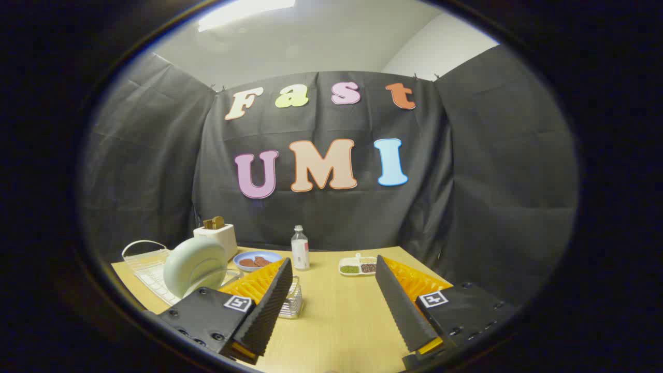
Please report the distance between the lens and the spot at pixel (461, 155). Answer in cm. 78.2 centimeters
How far into the scene is the spot at pixel (422, 144), counting from the camera (cm)? 89.0 centimeters
Find out if the spot at pixel (424, 119) is farther than 200 centimeters from the camera
Reply YES or NO. NO
What's the depth to the spot at pixel (239, 85) (cm)? 98.1 centimeters
Camera-to-spot at pixel (429, 83) range (cm)? 89.5 centimeters
Determine the distance from the spot at pixel (424, 119) to the spot at pixel (407, 181). Answer in cm. 50.8 centimeters
What depth does the camera see the spot at pixel (318, 113) at (cm)? 95.4 centimeters
